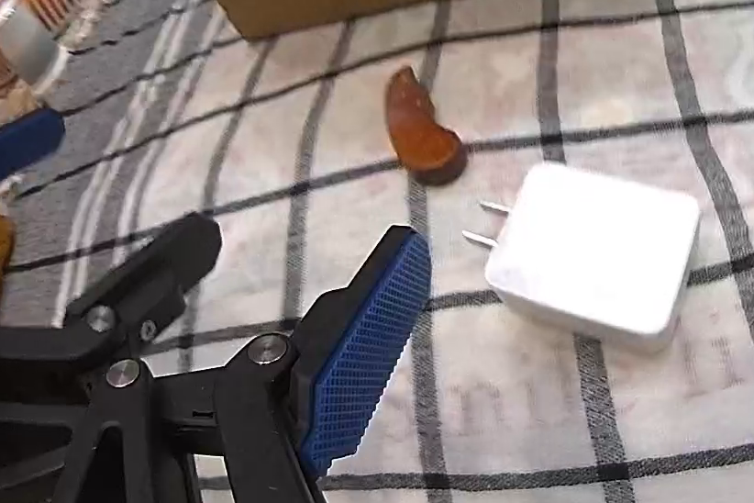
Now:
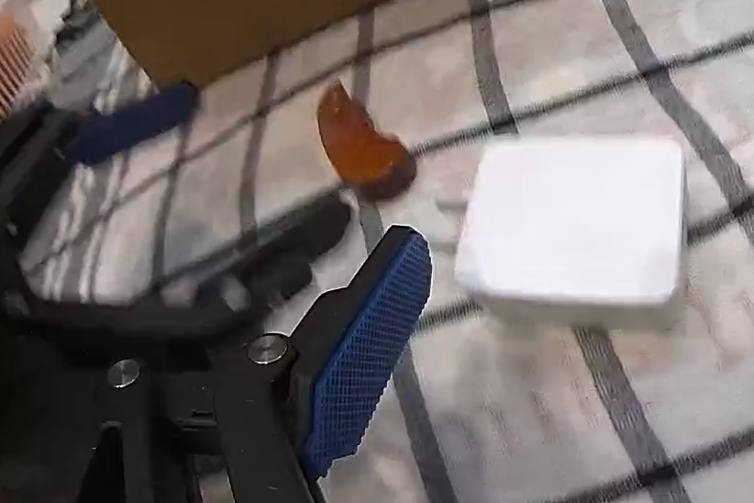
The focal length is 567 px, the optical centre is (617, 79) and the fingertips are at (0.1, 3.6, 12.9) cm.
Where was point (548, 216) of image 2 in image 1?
[574, 238]
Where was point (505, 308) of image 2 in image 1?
[518, 305]
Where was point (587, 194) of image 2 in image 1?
[611, 227]
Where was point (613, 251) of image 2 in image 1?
[621, 280]
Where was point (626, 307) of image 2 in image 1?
[619, 330]
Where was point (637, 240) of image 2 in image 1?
[643, 276]
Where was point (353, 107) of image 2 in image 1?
[419, 93]
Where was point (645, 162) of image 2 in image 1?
[664, 205]
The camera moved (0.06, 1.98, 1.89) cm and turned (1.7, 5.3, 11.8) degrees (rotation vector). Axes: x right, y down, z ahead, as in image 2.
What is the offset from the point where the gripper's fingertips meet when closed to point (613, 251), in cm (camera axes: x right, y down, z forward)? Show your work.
Same point in image 1: (621, 280)
Lens distortion: too large to triangulate
Depth ≈ 12.3 cm
Right of the camera = (x − centre x) × depth / focal length = (613 − 617) × 12.3 / 567 = -0.1 cm
Down from the camera = (y − centre y) × depth / focal length = (251 − 79) × 12.3 / 567 = 3.7 cm
From the fingertips = (right, down, depth) − fingertips = (-0.1, 3.7, 12.3) − (0.1, 3.6, 12.9) = (-0.2, 0.1, -0.6) cm
If I closed now, would that point be between the fingertips? yes
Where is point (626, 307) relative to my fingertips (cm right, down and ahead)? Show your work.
Same point in image 1: (619, 330)
Lens distortion: too large to triangulate
Depth ≈ 11.7 cm
Right of the camera ≈ 0.2 cm
Down from the camera ≈ 5.0 cm
From the fingertips = (right, down, depth) − fingertips = (0.2, 5.0, 11.7) − (0.1, 3.6, 12.9) = (0.1, 1.4, -1.2) cm
If I closed now, would that point be between the fingertips? yes
